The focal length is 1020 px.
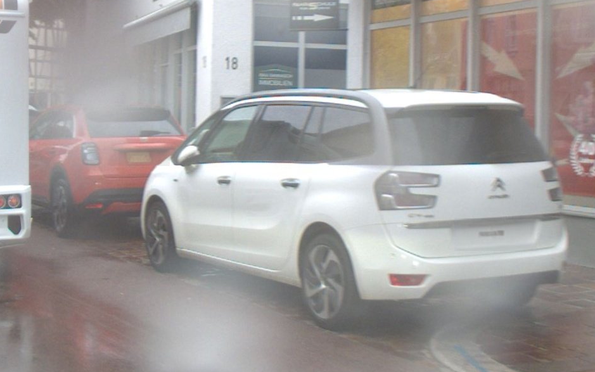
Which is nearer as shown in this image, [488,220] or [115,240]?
[488,220]

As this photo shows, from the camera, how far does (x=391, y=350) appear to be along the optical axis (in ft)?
22.2

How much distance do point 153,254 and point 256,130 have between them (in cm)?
217

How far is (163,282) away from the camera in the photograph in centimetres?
898

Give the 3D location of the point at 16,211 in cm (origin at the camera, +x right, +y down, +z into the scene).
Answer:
(-249, 22, 893)

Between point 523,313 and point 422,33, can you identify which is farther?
point 422,33

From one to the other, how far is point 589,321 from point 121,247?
5.81 m

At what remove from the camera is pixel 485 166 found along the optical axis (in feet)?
23.1

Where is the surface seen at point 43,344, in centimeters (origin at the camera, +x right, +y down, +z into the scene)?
(-226, 134, 907)

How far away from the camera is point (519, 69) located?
12.5 metres

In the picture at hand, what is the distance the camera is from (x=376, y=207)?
6.93m

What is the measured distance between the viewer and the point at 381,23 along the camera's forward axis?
1344 cm

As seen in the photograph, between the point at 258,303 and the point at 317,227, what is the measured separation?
94 cm

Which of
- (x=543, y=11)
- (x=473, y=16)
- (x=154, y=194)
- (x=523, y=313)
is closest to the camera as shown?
(x=523, y=313)

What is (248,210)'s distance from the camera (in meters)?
8.30

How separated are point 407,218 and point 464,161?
1.80 feet

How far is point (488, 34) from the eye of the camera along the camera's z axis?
11630 millimetres

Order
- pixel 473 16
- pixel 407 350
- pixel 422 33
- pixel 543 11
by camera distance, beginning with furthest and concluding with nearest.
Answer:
pixel 422 33 > pixel 473 16 > pixel 543 11 > pixel 407 350

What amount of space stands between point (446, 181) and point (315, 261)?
3.59ft

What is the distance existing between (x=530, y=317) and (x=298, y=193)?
1.82 metres

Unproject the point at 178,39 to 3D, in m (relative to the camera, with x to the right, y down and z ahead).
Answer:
(-2.37, -2.77, 20.13)

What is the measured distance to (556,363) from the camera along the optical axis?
23.1 feet
